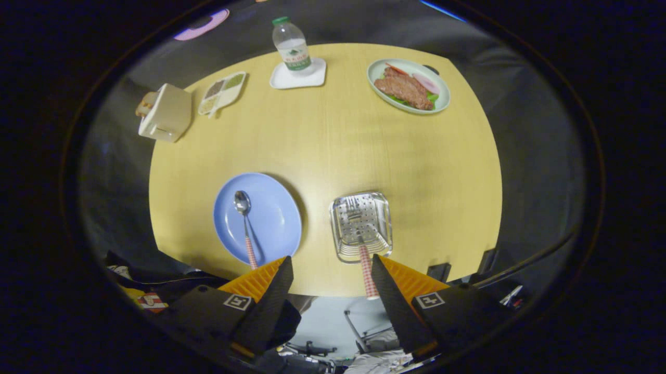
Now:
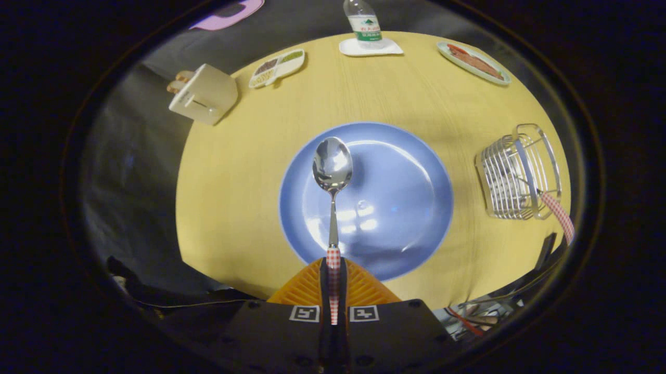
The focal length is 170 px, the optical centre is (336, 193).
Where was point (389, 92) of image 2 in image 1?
[291, 136]
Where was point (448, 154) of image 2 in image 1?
[319, 195]
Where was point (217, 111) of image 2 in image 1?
[175, 134]
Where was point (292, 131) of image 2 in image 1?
[223, 166]
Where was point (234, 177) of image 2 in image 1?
[191, 193]
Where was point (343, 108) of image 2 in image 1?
[254, 151]
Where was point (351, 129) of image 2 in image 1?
[253, 175]
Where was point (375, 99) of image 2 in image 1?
[277, 144]
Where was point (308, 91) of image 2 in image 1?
[236, 128]
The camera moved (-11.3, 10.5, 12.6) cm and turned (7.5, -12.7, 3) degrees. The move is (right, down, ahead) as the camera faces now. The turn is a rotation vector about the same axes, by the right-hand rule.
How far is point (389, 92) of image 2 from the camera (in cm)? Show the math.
Same point in image 1: (291, 136)
Lens distortion: too large to triangulate
Estimated depth ≈ 22.5 cm
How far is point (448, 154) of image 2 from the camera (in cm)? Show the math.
Same point in image 1: (319, 195)
Lens distortion: too large to triangulate
Estimated depth ≈ 19.0 cm
